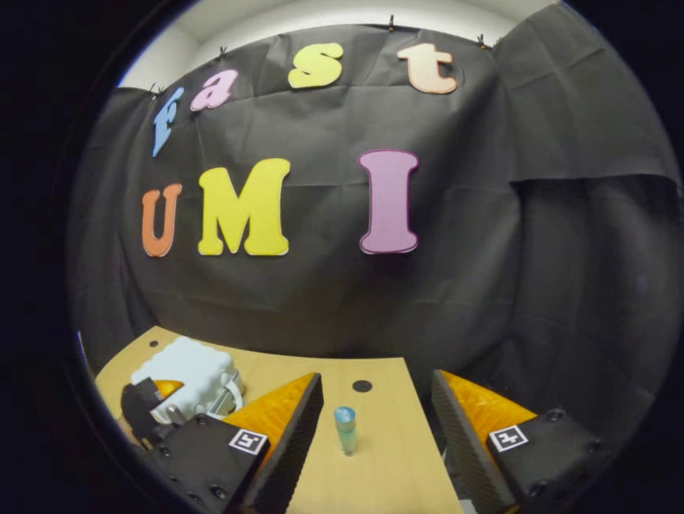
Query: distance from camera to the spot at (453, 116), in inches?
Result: 27.4 inches
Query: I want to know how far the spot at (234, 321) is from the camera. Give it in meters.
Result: 0.830 meters
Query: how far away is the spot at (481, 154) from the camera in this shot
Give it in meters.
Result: 0.742 meters
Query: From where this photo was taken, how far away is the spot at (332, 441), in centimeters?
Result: 44.9 centimeters
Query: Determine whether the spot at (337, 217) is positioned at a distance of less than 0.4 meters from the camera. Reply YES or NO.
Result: NO
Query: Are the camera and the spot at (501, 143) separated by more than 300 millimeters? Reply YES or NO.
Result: YES
